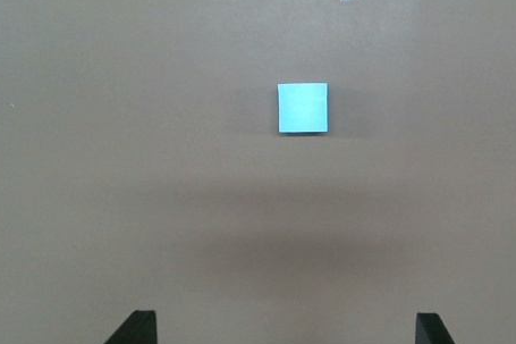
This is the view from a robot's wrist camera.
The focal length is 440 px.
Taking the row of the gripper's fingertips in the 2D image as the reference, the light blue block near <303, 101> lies above it.
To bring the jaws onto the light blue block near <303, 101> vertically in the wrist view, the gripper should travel 9.5 cm up.
